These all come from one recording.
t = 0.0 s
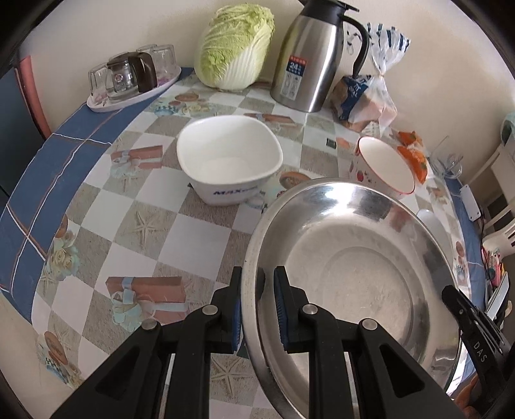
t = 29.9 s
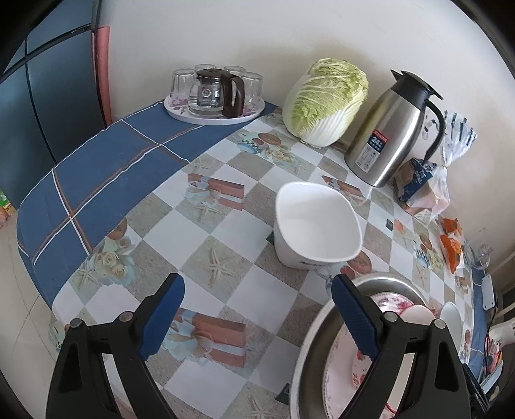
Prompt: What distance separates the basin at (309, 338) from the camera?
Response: Depth: 0.141 m.

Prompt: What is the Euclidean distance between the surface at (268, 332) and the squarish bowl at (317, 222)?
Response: Looks like 0.170 m.

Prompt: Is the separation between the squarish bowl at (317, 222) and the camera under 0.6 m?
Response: Yep

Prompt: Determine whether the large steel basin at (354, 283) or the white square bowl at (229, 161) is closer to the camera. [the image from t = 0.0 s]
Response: That's the large steel basin.

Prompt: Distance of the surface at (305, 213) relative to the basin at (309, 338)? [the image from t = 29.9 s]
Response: ~0.181 m

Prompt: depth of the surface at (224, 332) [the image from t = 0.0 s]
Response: I'd say 0.068 m.

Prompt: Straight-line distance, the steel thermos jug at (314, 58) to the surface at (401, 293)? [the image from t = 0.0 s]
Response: ~0.403 m

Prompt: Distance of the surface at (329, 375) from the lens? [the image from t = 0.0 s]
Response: It's 0.043 m away.

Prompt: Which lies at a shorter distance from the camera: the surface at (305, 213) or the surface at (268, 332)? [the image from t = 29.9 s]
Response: That's the surface at (268, 332).

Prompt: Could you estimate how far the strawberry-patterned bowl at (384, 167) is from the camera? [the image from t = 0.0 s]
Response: 0.284 m or so.

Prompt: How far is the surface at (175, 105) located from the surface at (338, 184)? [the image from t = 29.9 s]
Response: roughly 0.436 m

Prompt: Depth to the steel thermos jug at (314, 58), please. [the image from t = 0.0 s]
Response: Looks like 0.269 m.

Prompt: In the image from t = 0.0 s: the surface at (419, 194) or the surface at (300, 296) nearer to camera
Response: That would be the surface at (300, 296).

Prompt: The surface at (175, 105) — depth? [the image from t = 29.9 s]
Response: It's about 0.415 m away.

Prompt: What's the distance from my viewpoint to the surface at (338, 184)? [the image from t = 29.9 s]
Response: Looks like 0.364 m.

